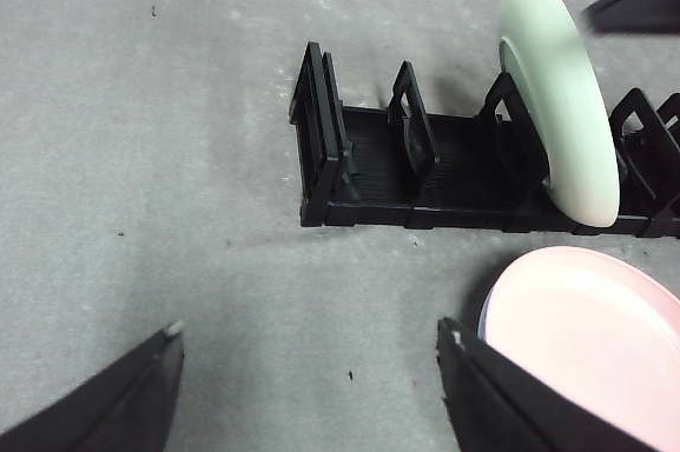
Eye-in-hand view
Question: Does a leftward translation of the gripper move it toward the black rack at 398,166? (yes/no)
Answer: No

Question: I need the pink plate at 581,319 at the black rack at 398,166. Do I move it left or right in the picture?
Answer: left

Question: Suppose the gripper extends 200 mm forward. Do the fingertips end up beyond the point level with the black rack at 398,166? (yes/no)
Answer: No

Question: Judging by the image, which way, down or up, should the black rack at 398,166 go to reach the pink plate at 581,319?
Answer: down

